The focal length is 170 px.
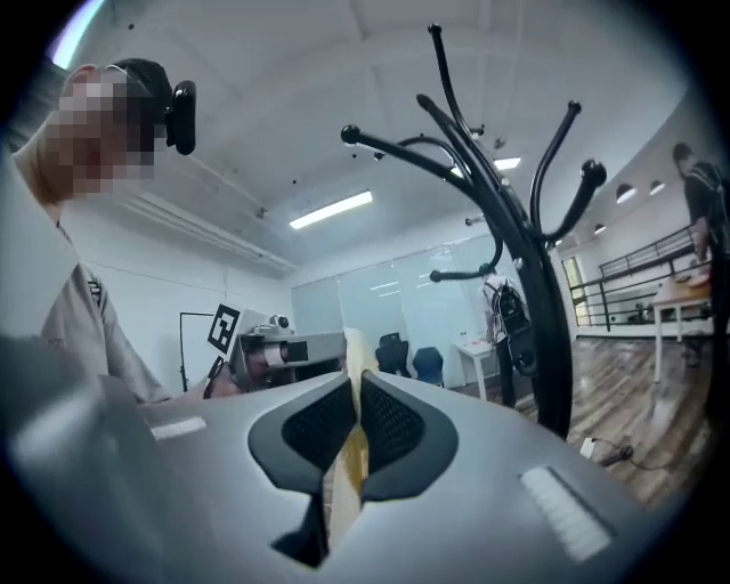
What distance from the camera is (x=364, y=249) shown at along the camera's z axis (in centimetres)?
320.1

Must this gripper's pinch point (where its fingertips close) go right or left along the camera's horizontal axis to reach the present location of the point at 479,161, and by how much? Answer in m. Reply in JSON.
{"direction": "right", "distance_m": 0.174}

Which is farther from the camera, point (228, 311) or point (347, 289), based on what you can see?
point (347, 289)

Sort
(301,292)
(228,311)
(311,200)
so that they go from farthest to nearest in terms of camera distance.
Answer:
(301,292) > (311,200) > (228,311)

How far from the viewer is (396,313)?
9.316 ft

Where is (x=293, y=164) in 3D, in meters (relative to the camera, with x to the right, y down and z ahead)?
(-1.021, -1.804, 2.136)

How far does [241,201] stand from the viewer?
2134mm

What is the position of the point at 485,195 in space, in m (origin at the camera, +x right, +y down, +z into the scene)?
(0.167, -0.124, 0.189)

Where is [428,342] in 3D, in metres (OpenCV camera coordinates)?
(1.057, 0.908, 2.602)

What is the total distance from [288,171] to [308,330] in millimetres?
2794

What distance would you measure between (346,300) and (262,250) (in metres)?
1.653

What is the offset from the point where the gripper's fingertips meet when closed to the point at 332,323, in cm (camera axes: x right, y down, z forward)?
(-55.2, 62.8, 300.0)

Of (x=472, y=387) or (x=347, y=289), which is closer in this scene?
(x=472, y=387)

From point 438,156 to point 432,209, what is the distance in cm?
95.6

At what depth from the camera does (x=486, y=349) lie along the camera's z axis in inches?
63.20

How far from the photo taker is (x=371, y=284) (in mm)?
3046

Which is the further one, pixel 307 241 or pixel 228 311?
pixel 307 241

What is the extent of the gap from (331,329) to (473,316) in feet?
8.114

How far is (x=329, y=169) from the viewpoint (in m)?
2.337

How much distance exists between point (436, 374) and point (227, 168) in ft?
13.715

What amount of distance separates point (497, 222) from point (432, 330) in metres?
2.740

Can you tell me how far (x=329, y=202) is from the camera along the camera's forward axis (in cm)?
297.7

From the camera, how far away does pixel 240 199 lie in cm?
210.2

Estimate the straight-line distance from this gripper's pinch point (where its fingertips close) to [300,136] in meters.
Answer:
2.734

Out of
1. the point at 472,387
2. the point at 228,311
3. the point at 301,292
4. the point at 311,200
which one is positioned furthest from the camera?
the point at 301,292

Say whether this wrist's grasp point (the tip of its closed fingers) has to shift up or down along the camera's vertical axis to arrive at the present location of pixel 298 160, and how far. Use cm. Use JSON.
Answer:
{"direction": "up", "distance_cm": 189.4}

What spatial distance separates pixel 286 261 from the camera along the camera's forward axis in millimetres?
3090
